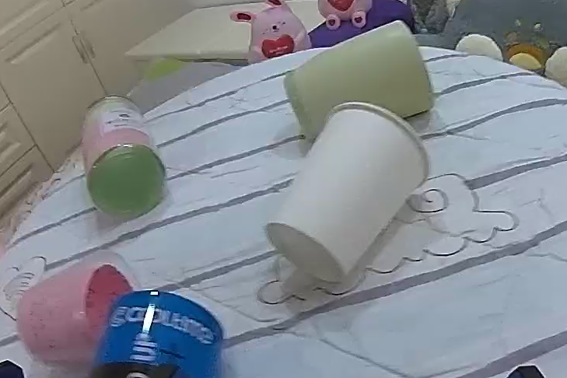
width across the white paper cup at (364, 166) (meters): 0.059
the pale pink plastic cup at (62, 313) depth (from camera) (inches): 9.2
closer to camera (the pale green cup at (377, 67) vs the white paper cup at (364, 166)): white paper cup
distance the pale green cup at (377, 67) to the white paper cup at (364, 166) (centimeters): 11.8
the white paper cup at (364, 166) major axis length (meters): 0.101
